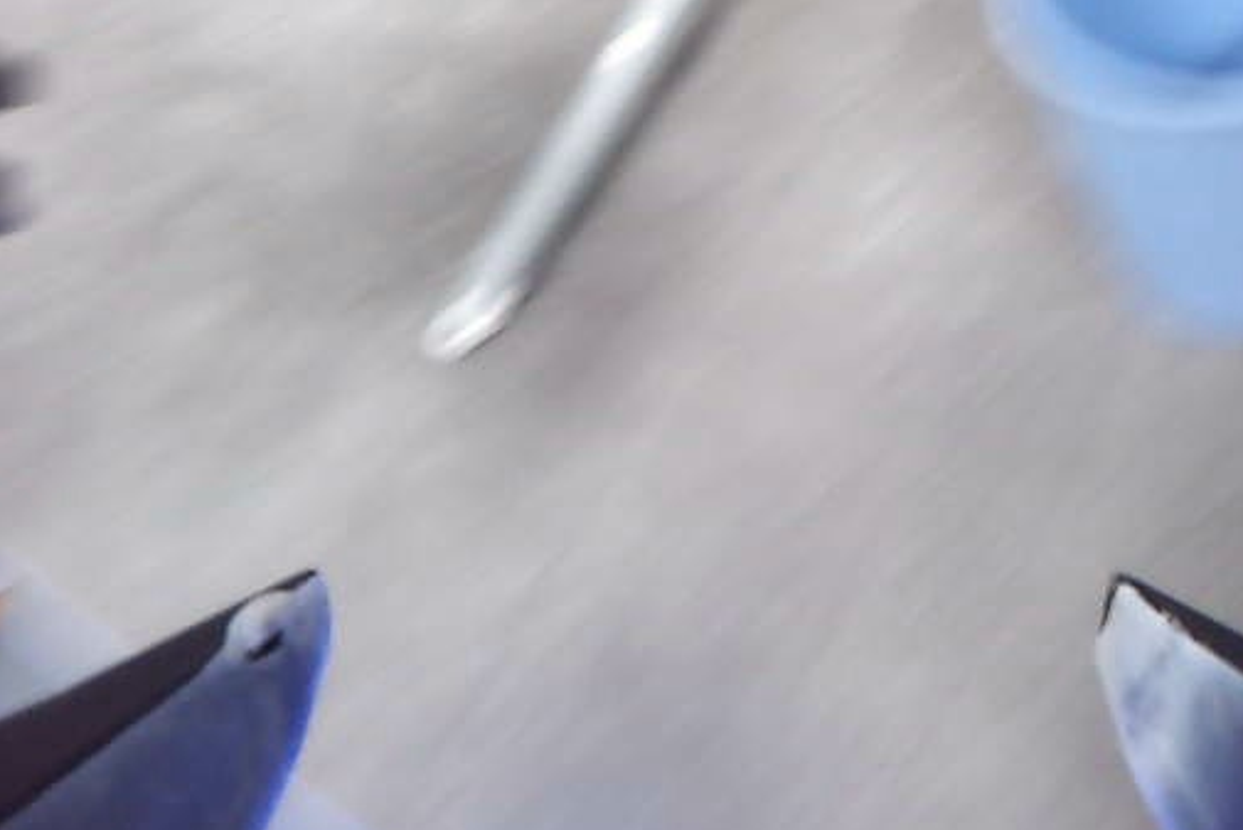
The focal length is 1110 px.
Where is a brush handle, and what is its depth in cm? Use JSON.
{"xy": [665, 8], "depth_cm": 38.5}
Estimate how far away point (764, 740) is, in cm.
27.7
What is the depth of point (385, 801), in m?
0.308
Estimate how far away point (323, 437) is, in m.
0.379
